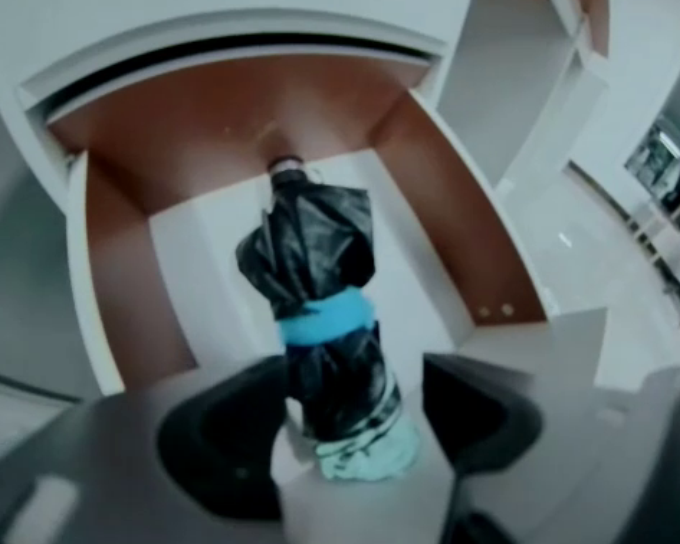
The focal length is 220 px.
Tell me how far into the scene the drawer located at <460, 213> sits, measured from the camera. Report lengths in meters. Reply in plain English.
The estimated depth of the drawer located at <460, 213> from the camera is 0.194 m.
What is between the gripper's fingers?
A folded black umbrella with a blue band lies between the fingers, though it's unclear whether they are gripping it.
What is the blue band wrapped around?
The folded black umbrella
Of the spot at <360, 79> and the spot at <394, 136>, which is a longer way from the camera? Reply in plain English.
Of the two, the spot at <360, 79> and the spot at <394, 136>, the farther is the spot at <394, 136>.
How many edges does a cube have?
A cube has 12 edges.
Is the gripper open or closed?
The gripper is open, with a gap between its two dark fingers.
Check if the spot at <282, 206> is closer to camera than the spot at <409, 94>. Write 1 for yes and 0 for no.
1
